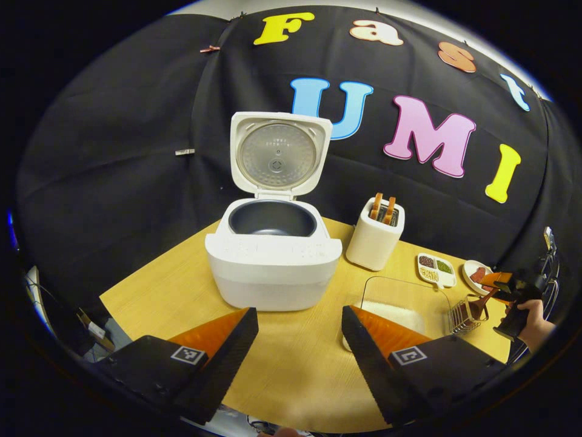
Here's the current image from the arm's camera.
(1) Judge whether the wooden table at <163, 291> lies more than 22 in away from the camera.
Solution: Nope.
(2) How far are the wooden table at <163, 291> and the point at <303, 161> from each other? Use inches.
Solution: Approximately 19.9 in.
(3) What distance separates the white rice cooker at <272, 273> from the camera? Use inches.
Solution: Approximately 10.3 in.
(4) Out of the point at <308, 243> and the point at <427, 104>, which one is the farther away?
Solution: The point at <427, 104>.
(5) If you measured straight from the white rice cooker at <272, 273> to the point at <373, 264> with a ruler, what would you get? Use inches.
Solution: Approximately 13.2 in.
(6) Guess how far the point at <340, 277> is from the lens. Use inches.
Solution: Approximately 18.6 in.
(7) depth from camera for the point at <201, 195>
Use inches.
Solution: Approximately 36.1 in.
